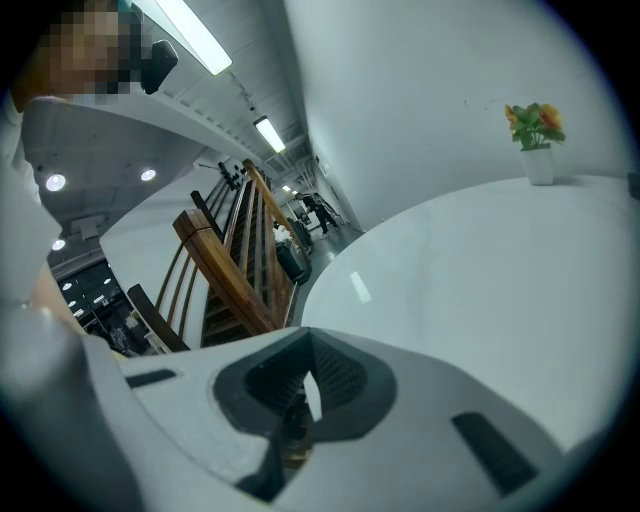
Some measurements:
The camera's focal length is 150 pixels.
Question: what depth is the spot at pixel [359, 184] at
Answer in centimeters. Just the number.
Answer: 152.6

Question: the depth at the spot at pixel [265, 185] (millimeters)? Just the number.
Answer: 2580

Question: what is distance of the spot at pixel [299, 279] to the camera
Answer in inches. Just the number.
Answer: 87.7

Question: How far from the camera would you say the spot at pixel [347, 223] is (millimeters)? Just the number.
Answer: 4071

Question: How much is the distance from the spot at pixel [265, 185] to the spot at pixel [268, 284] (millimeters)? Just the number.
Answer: 1979

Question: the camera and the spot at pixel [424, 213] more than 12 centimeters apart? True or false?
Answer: true

